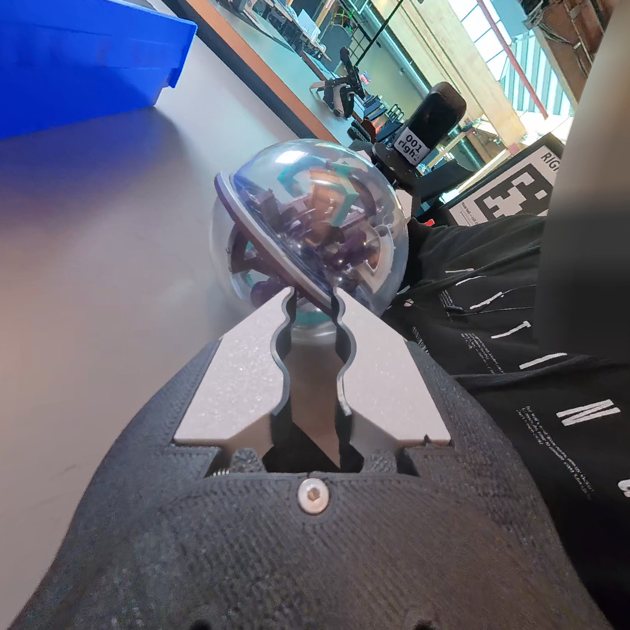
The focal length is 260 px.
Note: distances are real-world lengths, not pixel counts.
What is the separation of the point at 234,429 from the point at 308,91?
114.6 cm

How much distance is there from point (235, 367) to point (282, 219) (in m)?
0.10

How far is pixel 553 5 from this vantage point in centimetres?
345.4

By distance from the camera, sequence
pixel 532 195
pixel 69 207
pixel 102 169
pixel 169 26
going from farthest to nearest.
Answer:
pixel 532 195 > pixel 169 26 > pixel 102 169 > pixel 69 207

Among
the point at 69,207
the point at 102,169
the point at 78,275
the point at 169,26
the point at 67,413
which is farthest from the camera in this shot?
the point at 169,26

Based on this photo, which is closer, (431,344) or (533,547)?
(533,547)

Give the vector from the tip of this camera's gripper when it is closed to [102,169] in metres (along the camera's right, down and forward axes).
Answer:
(-0.183, -0.111, 0.076)

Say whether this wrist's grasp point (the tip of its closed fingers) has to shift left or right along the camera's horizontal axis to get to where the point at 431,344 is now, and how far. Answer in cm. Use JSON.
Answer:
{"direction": "right", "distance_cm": 13.7}

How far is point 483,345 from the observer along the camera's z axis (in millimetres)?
266

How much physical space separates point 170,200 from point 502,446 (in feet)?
1.01

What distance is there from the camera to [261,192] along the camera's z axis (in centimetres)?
15.2

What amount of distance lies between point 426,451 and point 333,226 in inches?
5.04

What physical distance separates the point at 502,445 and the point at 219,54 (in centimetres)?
95.2

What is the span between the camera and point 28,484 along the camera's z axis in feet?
0.37

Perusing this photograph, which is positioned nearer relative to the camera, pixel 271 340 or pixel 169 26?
pixel 271 340

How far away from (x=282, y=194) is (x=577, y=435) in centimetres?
26.3

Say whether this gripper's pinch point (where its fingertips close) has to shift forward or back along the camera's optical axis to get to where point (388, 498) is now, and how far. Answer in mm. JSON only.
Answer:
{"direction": "back", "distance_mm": 103}

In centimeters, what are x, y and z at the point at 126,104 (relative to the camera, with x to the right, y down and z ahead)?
(-20.1, -22.5, 28.3)

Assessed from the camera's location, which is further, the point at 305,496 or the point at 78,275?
the point at 78,275

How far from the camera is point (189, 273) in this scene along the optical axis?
22.9cm

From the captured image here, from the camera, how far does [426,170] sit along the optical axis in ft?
16.01

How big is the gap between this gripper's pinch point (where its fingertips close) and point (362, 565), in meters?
0.12

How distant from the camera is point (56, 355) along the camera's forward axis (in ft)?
0.46

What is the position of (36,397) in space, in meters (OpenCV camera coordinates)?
(-0.135, 0.040, 0.128)

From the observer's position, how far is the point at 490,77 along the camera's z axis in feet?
16.22

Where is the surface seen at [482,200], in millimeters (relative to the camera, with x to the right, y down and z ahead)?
(500, -340, 788)

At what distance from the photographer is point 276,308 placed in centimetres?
11.3
